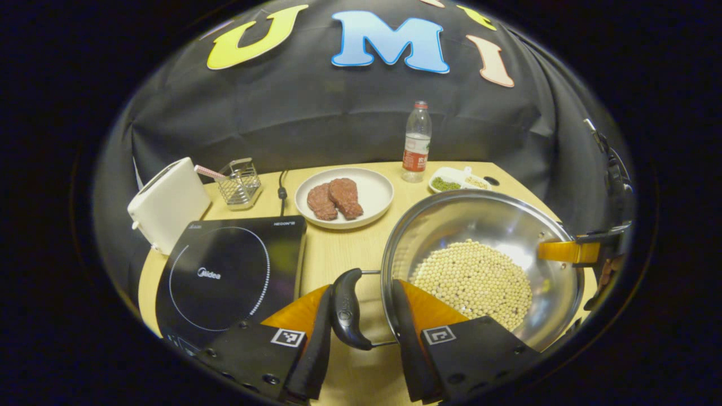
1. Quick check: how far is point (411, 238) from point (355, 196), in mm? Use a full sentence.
The direct distance between point (411, 238) and point (355, 196) works out to 219mm.
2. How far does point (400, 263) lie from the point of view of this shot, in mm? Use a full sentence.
The distance between the lens and point (400, 263) is 184mm.
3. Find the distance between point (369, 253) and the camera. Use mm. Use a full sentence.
From where the picture was taken, point (369, 253) is about 297mm away.
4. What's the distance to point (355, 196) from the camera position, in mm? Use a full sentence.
The camera depth at point (355, 196) is 399mm.
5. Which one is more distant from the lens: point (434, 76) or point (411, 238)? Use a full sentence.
Of point (434, 76) and point (411, 238), the more distant from the viewpoint is point (434, 76).
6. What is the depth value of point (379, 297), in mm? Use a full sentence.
Measured from the camera, point (379, 297) is 223mm away.
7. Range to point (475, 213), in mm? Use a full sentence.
From the lens, point (475, 213) is about 235mm away.
